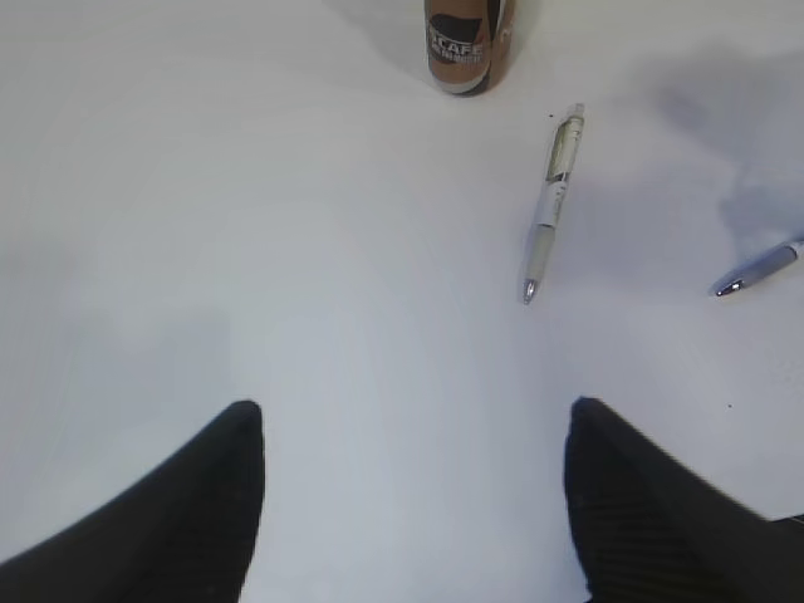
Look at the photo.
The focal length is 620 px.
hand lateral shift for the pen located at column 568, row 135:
Right: 109 mm
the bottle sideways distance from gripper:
Right: 35 mm
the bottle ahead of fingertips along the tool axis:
303 mm
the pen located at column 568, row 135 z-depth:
426 mm
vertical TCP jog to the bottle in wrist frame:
Up: 79 mm
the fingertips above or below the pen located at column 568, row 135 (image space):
Below
